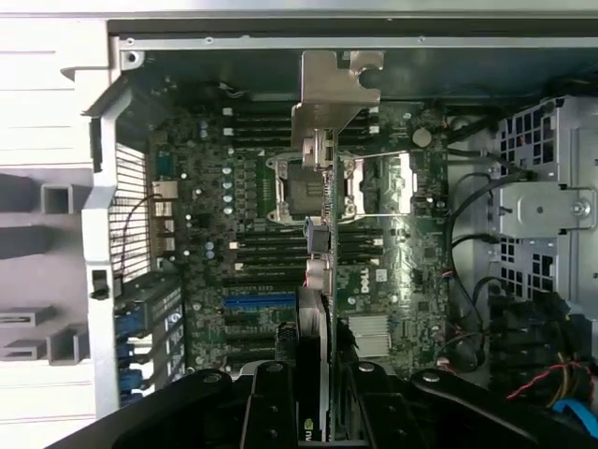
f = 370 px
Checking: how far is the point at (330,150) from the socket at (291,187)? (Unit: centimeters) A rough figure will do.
24 centimeters
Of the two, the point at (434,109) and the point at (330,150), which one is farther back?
The point at (434,109)
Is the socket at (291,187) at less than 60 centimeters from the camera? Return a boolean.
True
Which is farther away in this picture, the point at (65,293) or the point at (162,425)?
The point at (65,293)
